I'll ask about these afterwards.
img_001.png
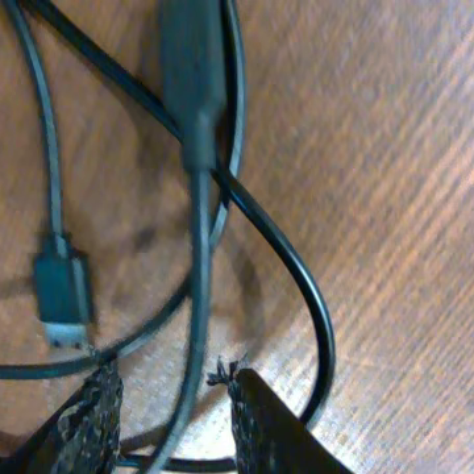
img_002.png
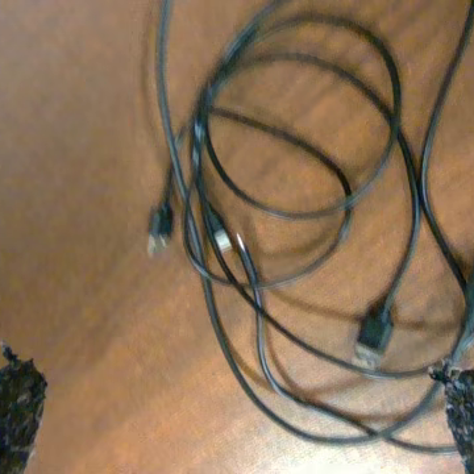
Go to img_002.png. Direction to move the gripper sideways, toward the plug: right.
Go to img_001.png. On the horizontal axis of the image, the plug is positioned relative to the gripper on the left.
